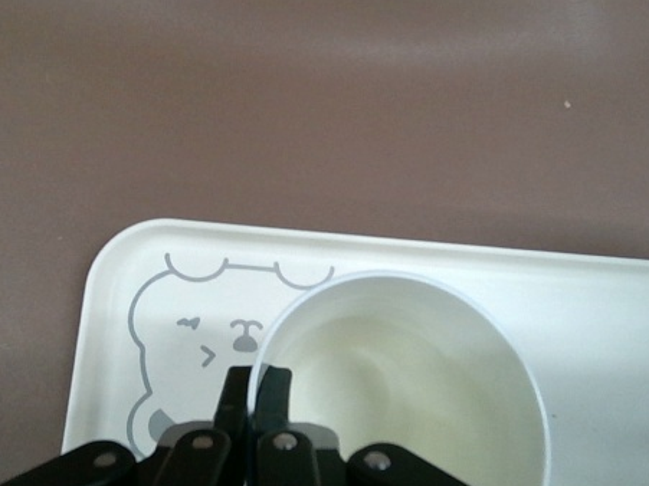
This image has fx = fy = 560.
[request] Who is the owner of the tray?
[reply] The photo does not show who owns the tray, so this cannot be determined.
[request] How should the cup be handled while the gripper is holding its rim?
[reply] It should be gripped gently and kept upright, so that the rim is not deformed and any contents are not spilled.
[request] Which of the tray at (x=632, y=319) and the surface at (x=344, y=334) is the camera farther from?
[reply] tray at (x=632, y=319)
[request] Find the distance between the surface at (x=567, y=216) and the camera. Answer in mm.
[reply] 299
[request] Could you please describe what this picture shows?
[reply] The picture shows a black gripper at the rim of a whitish, round cup, which is above a white tray bearing a grey cartoon animal drawing, on a plain brown surface.
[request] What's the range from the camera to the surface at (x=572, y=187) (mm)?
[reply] 303
